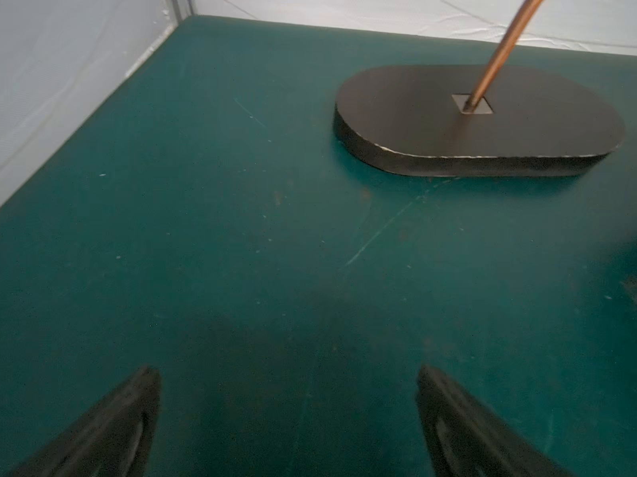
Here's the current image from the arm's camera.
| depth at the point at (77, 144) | 20 centimeters |
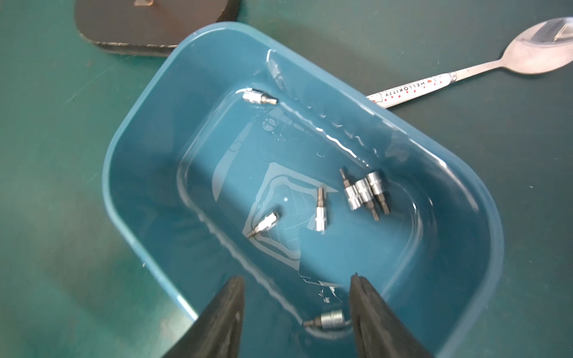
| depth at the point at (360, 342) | 8 centimeters |
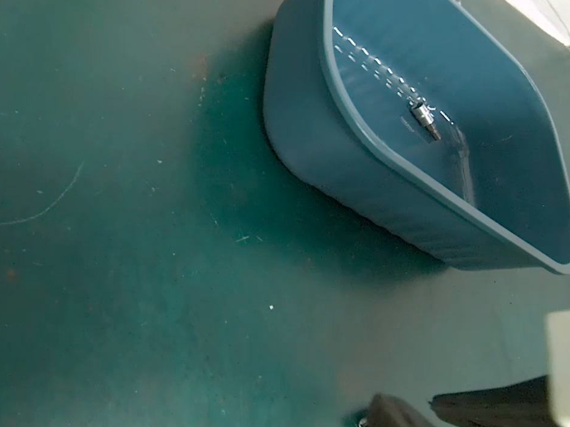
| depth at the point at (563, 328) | 14 centimeters |
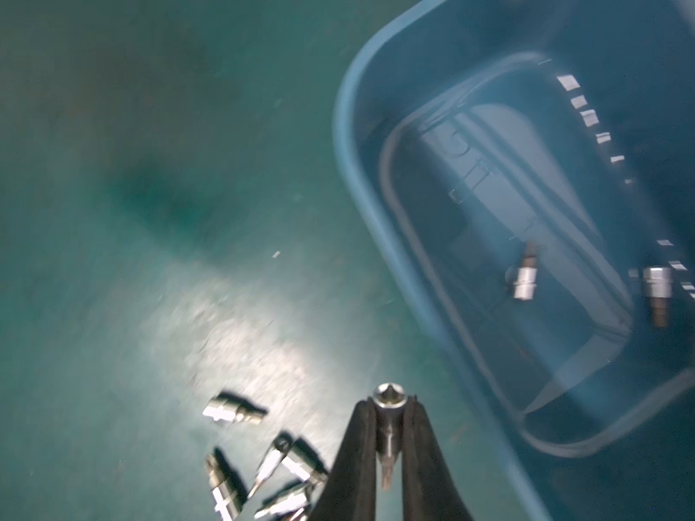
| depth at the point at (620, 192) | 17 centimeters |
